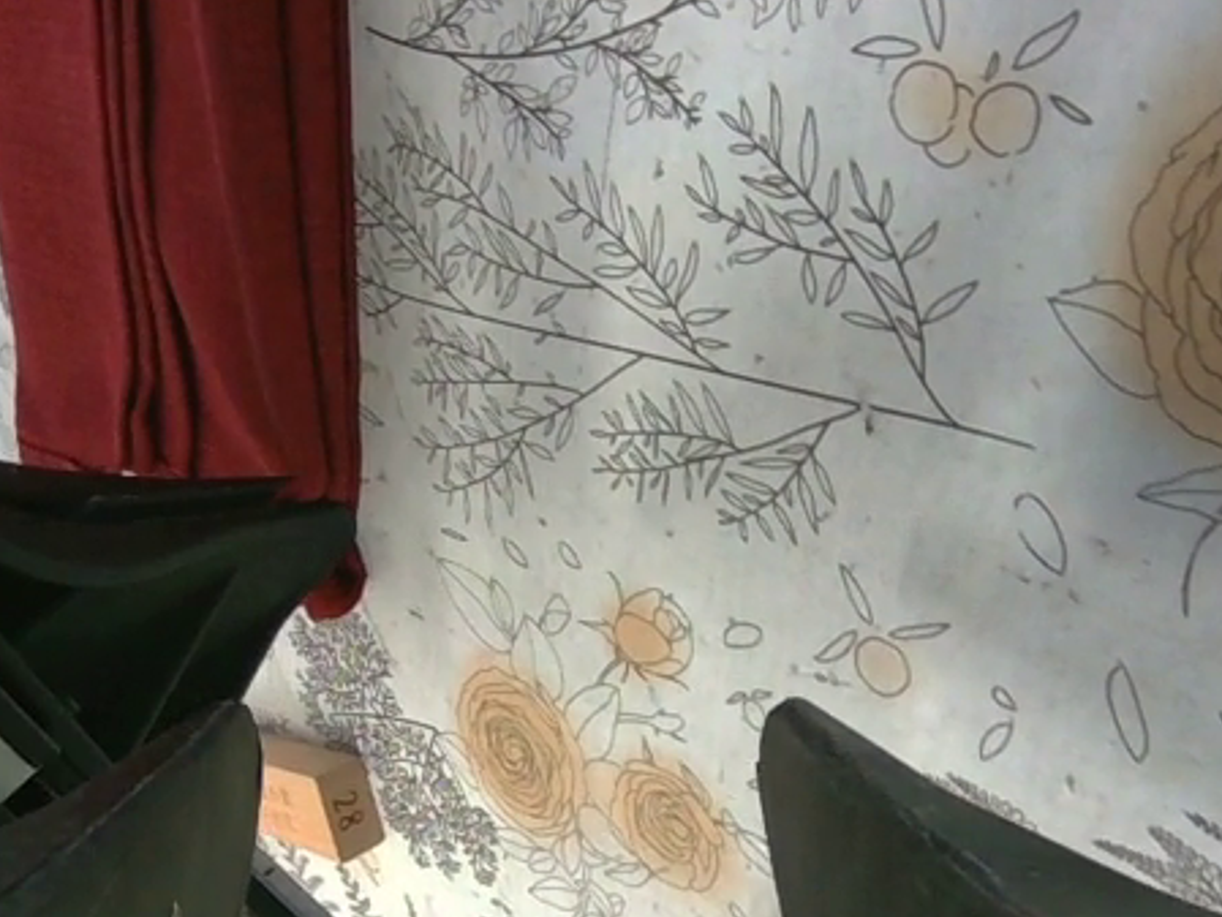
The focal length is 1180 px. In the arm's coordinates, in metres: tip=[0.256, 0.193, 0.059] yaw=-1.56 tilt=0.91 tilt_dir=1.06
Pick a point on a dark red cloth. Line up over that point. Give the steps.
Dark red cloth: at (153, 44)
Going straight down, the gripper lands at: (780, 585)
Error right in the picture ~ -0.173 m
Error up in the picture ~ 0.073 m
Picture right, in the arm's axes = (cos(yaw), sin(yaw)) = (cos(-1.56), sin(-1.56)) = (0.011, -1.000)
Picture up, in the arm's axes = (-sin(yaw), cos(yaw)) = (1.000, 0.011)
Move = error right * picture right + error up * picture up = -0.173 * (0.011, -1.000) + 0.073 * (1.000, 0.011) = (0.071, 0.174) m
New position = tip + move = (0.256, 0.193) + (0.071, 0.174) = (0.327, 0.367) m
Distance to move = sqrt(0.071**2 + 0.174**2) = 0.188 m
Lined up before the move (within 0.02 m)? 0.188 >= 0.02, so no
